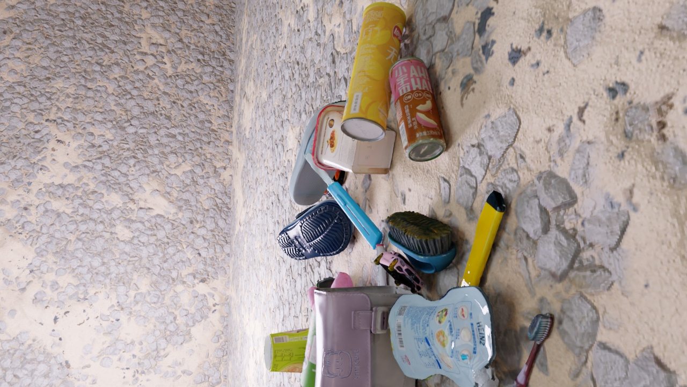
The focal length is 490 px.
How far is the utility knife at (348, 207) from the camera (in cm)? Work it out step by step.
Edge pixels: (306, 153), (381, 245)
Real size parallel to the image plane: about 21.2 cm
Size in the image = sqrt((381 - 306)^2 + (245 - 153)^2) = 119 px
Distance from the camera = focal length * real size / size in the image = 490 * 21.2 / 119 = 87.3 cm
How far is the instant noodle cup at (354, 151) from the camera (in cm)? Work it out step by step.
Edge pixels: (313, 137), (395, 136)
Real size parallel to the image plane: about 14.2 cm
Size in the image = sqrt((395 - 313)^2 + (137 - 136)^2) = 82 px
Distance from the camera = focal length * real size / size in the image = 490 * 14.2 / 82 = 84.9 cm
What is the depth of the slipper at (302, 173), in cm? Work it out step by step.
Edge pixels: (309, 120), (315, 202)
Real size parallel to the image plane: about 15.9 cm
Size in the image = sqrt((315 - 309)^2 + (202 - 120)^2) = 82 px
Distance from the camera = focal length * real size / size in the image = 490 * 15.9 / 82 = 95.0 cm
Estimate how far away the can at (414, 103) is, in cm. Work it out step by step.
Edge pixels: (403, 58), (428, 160)
Real size parallel to the image plane: about 14.8 cm
Size in the image = sqrt((428 - 403)^2 + (160 - 58)^2) = 105 px
Distance from the camera = focal length * real size / size in the image = 490 * 14.8 / 105 = 69.1 cm
